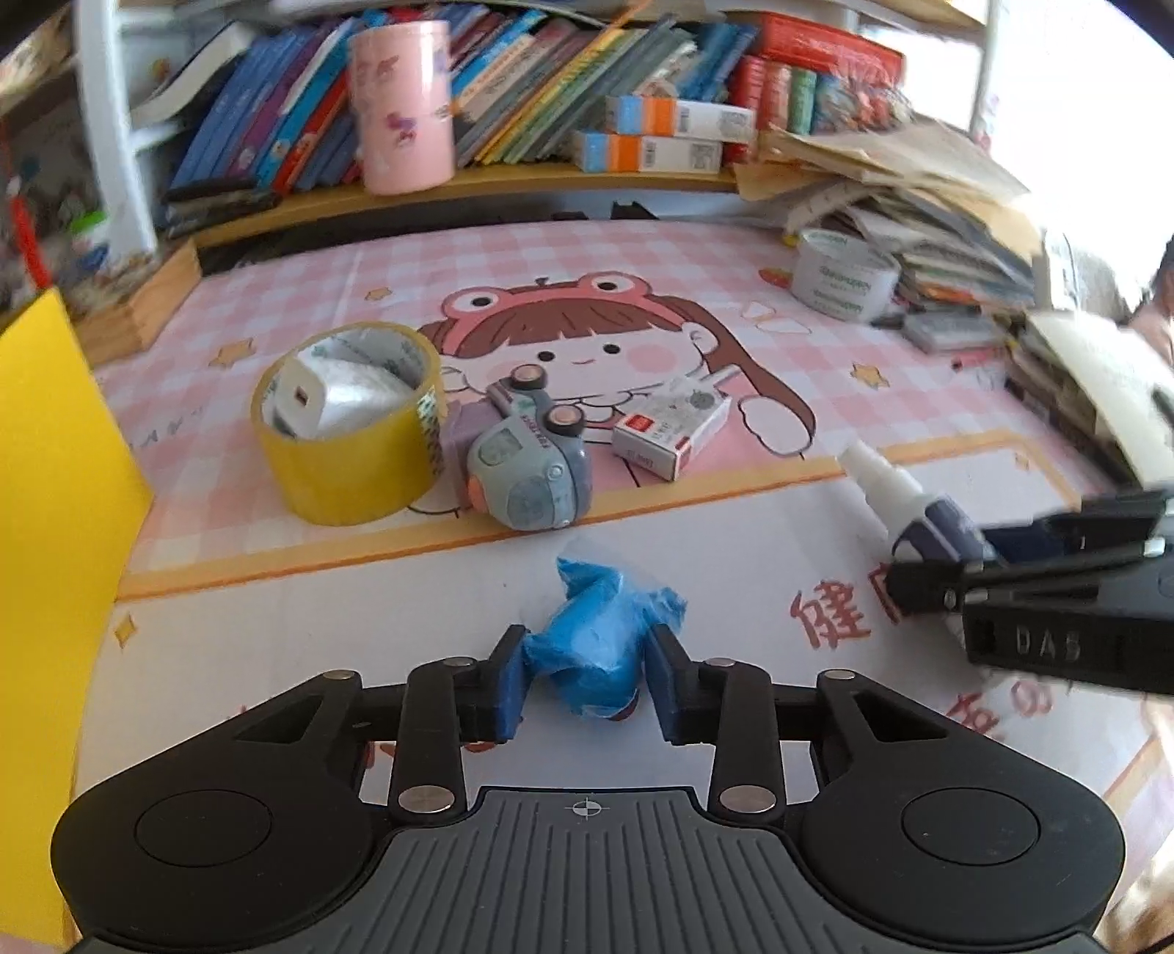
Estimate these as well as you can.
Length of the grey toy car, in m? No need to be exact. 0.06 metres
Tell me if the small white box would slide into a 0.08 metres opening without touching the sides. (yes/no) yes
Would you mind estimating how wide the grey toy car is, in m? No need to be exact. 0.04 metres
Which of the two, the small white box or the yellow tape roll, is further from the camera? the small white box
Give me the depth of the desk mat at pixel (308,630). Report lengths in m. No need to be exact. 0.17 metres
Q: distance between the yellow tape roll at pixel (344,439) and the crumpled blue wad at pixel (594,630), in m? No need to be exact. 0.11 metres
